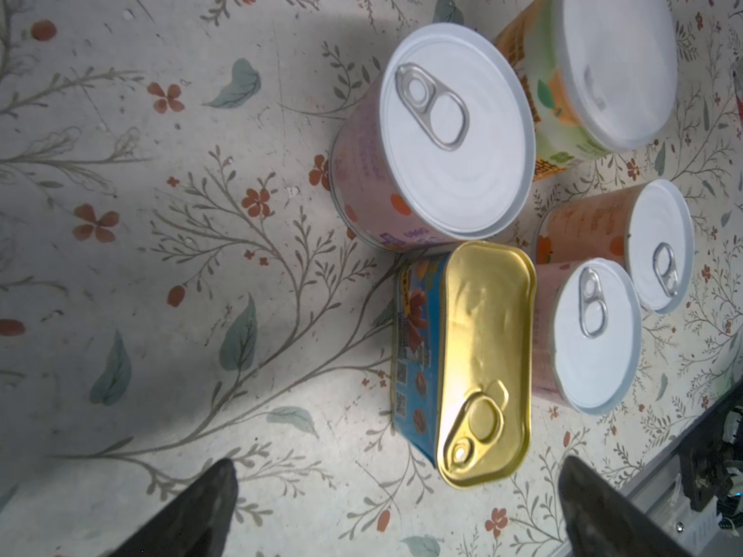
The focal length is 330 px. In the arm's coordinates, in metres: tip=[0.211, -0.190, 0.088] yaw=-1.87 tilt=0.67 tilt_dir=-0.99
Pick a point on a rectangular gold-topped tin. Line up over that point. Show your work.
Rectangular gold-topped tin: pixel (464, 292)
Going straight down, the gripper lands at: (322, 405)
Offset right in the picture ≈ 0.048 m
Offset up in the picture ≈ 0.050 m
Picture right, in the arm's axes = (cos(yaw), sin(yaw)) = (cos(-1.87), sin(-1.87)) = (-0.295, -0.956)
Picture up, in the arm's axes = (-sin(yaw), cos(yaw)) = (0.956, -0.295)
Move = offset right * picture right + offset up * picture up = 0.048 * (-0.295, -0.956) + 0.050 * (0.956, -0.295) = (0.034, -0.061) m
Goal = tip + move = (0.211, -0.190) + (0.034, -0.061) = (0.245, -0.251) m
Length of the move = sqrt(0.034^2 + (-0.061)^2) = 0.070 m
Lined up to begin with (within 0.02 m)? 0.070 >= 0.02, so no
